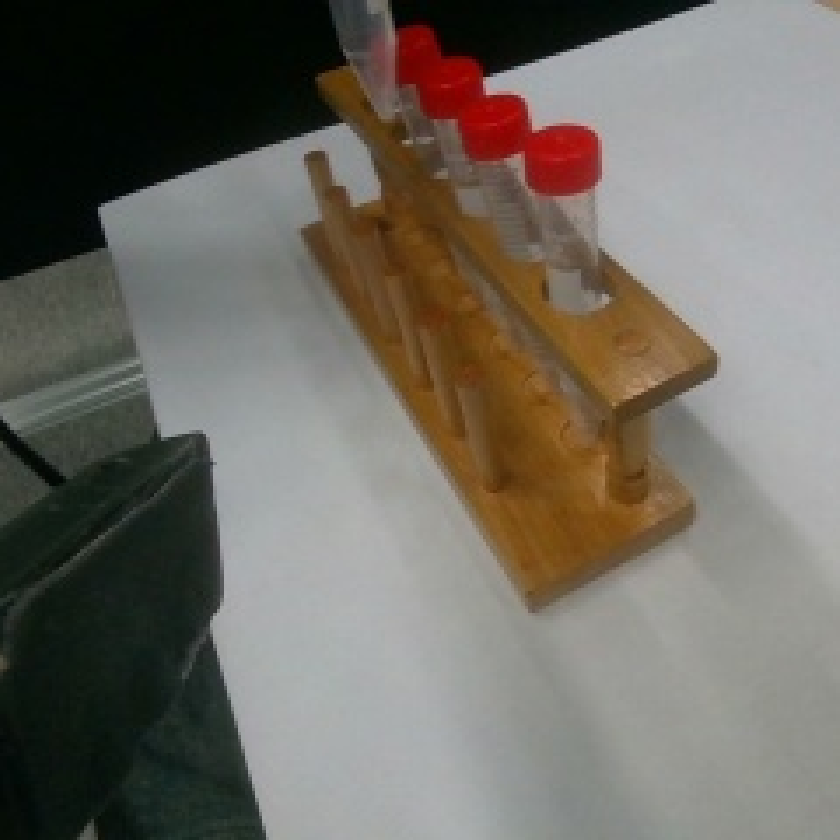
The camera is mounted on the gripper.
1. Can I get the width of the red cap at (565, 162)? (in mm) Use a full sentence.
Side to side, the width of the red cap at (565, 162) is about 19 mm.
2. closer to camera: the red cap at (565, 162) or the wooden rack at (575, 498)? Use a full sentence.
Depth-wise, of the red cap at (565, 162) and the wooden rack at (575, 498), the nearer is the red cap.
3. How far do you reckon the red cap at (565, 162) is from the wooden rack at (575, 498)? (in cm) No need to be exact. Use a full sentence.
The distance from the red cap at (565, 162) to the wooden rack at (575, 498) is 12 cm.
